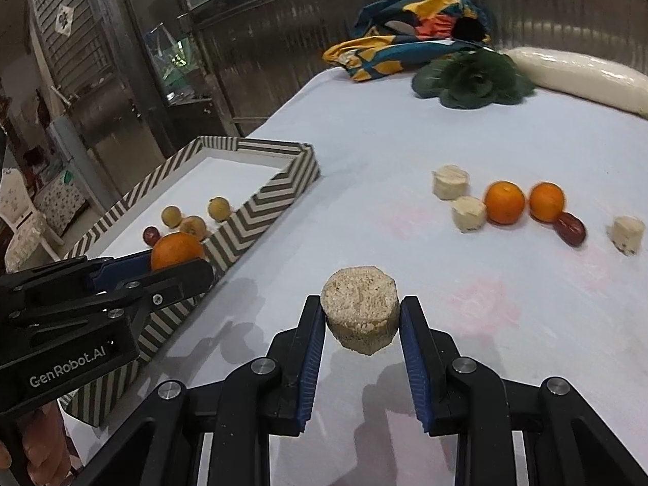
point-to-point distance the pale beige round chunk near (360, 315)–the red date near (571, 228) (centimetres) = 18
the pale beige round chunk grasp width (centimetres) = 3
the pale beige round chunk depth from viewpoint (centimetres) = 11
